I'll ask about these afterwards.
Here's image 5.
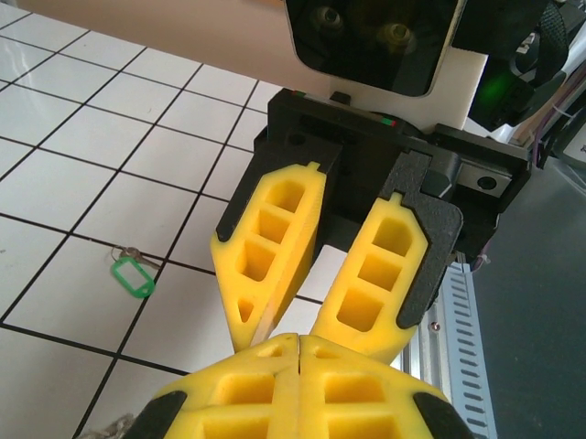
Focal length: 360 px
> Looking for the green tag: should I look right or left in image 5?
Left.
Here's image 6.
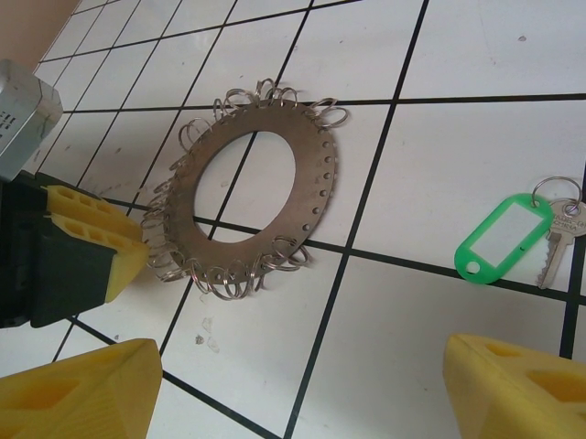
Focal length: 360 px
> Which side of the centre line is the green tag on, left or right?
Right.
